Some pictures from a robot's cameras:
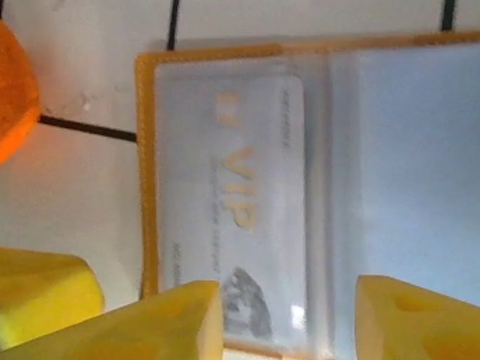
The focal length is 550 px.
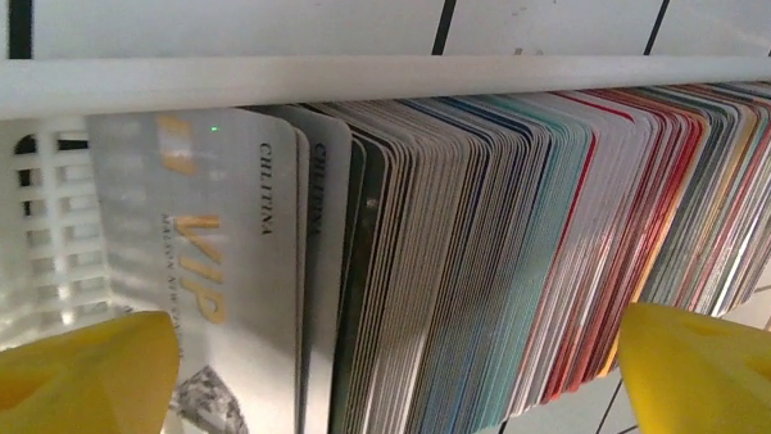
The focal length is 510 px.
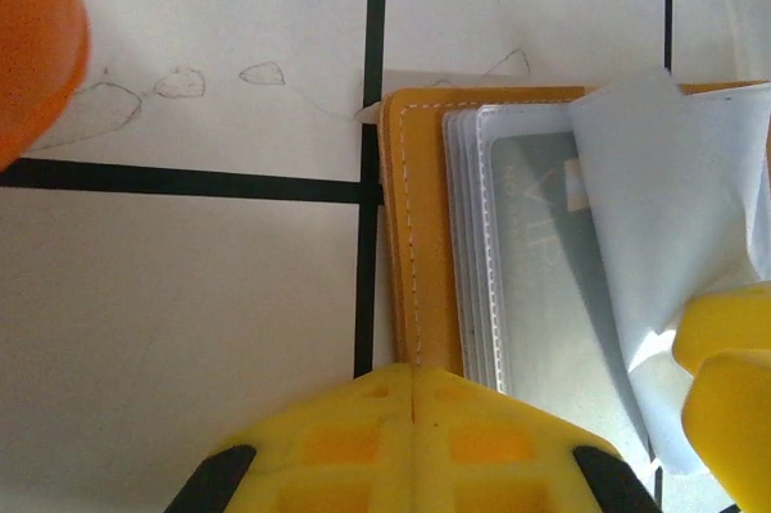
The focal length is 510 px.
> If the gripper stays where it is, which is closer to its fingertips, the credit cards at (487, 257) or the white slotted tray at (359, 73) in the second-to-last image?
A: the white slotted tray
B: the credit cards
B: the credit cards
